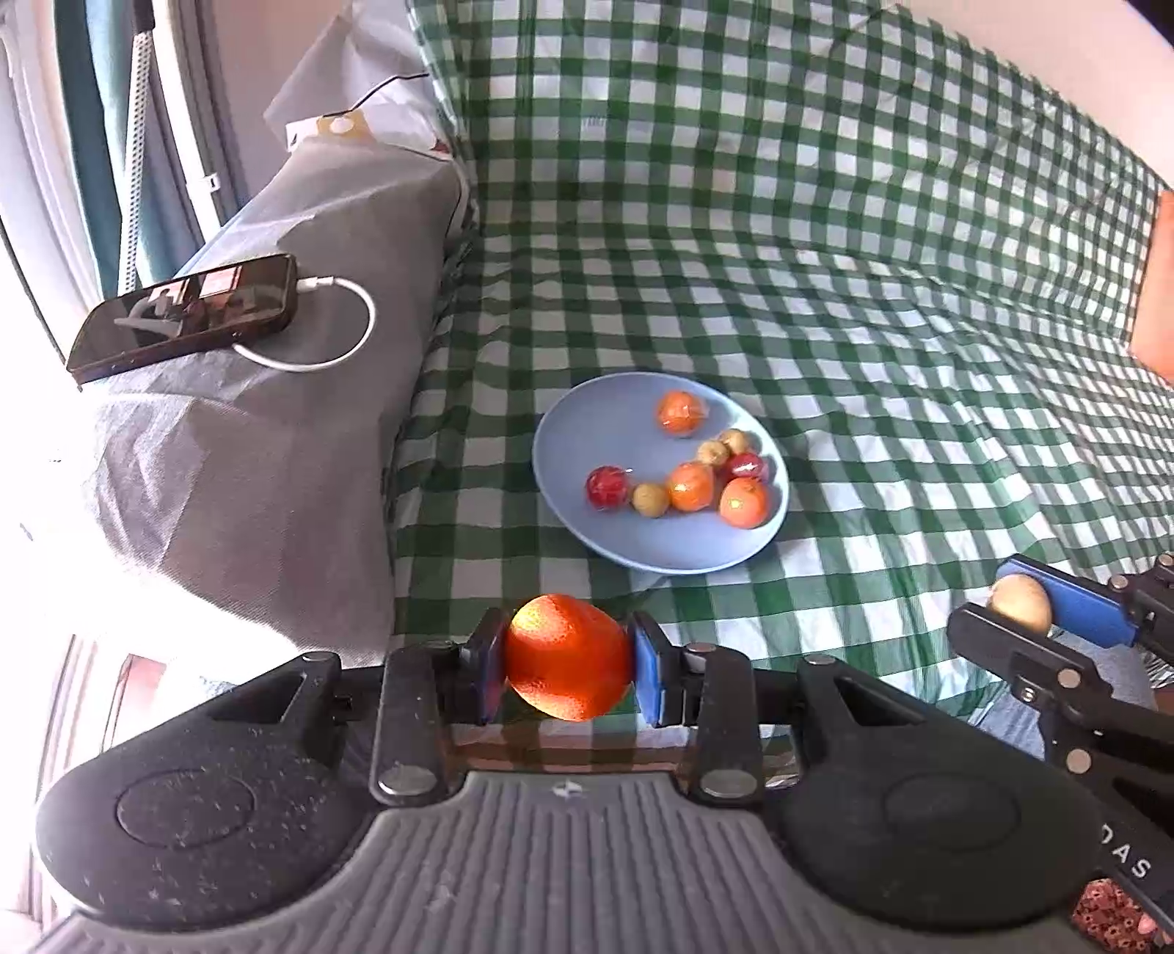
If the orange fruit at (569, 657) had been mistakenly moved to exactly where the phone is, which way would it need to go back in the image, right or left?
(1) left
(2) right
2
After mirroring the image left-to-right, would the phone sit to the left or right of the orange fruit at (569, 657)?
(1) left
(2) right
2
Sweeping a ruler's edge bottom-to-top across the picture, which object does it meet first, the orange fruit at (569, 657) or the phone?
(1) the orange fruit
(2) the phone
1
